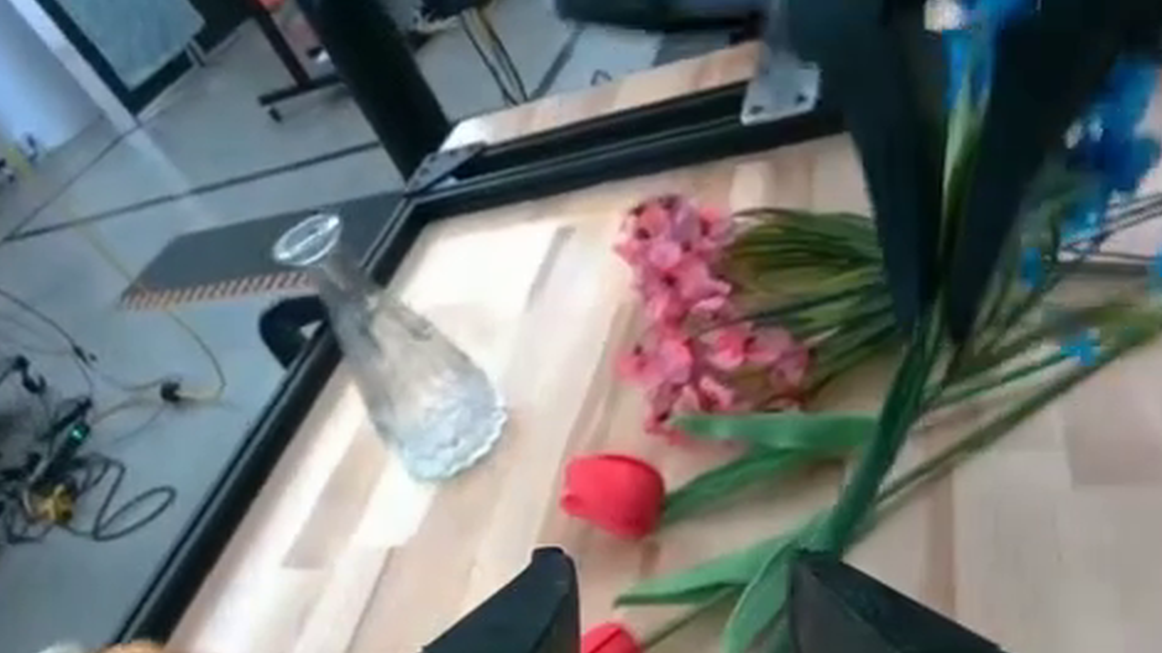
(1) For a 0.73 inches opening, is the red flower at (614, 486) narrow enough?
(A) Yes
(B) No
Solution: B
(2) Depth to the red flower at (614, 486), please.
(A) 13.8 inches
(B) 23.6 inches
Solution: A
